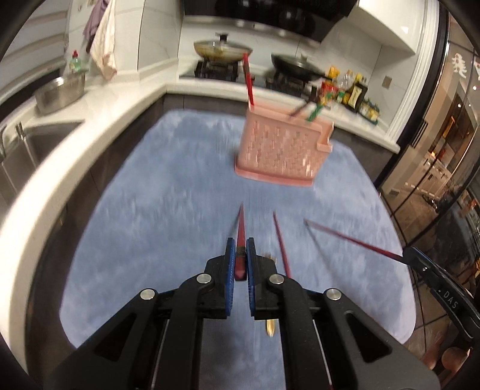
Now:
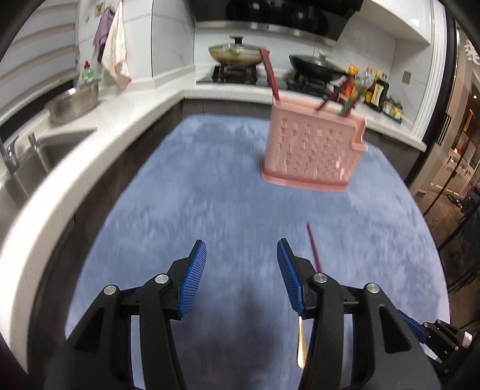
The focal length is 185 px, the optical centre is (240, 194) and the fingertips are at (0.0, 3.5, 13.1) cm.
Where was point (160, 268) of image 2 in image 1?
[148, 249]
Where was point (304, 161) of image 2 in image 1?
[273, 158]
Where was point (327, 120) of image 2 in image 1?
[294, 125]
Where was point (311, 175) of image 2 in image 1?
[279, 170]
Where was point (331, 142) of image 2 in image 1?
[298, 143]
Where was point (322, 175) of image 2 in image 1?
[289, 171]
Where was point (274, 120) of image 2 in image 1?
[247, 121]
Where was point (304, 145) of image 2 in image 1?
[274, 144]
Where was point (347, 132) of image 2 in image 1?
[313, 135]
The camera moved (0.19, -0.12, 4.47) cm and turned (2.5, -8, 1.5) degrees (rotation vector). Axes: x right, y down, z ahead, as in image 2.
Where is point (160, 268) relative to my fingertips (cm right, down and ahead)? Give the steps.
Match in image 1: (148, 249)
Lens distortion: too large to triangulate
Estimated depth ≈ 21.0 cm
Right of the camera ≈ -10.3 cm
Down from the camera ≈ 9.6 cm
Offset = (right, down, depth) - fingertips = (-10.3, 9.6, 21.0) - (0.0, 3.5, 13.1) = (-10.3, 6.1, 7.9) cm
Between the fingers? no
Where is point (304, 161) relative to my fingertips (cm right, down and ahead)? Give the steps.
Match in image 1: (273, 158)
Lens distortion: small
Corrected for the turn = (273, 158) rotated by (-2.5, 8, -1.5) degrees = (299, 164)
Parallax in x = 299 - 304 = -5 px, too small to triangulate
Estimated depth ≈ 29.9 cm
Right of the camera ≈ 11.0 cm
Down from the camera ≈ -5.7 cm
Offset = (right, down, depth) - fingertips = (11.0, -5.7, 29.9) - (0.0, 3.5, 13.1) = (11.0, -9.2, 16.8) cm
Between the fingers? no
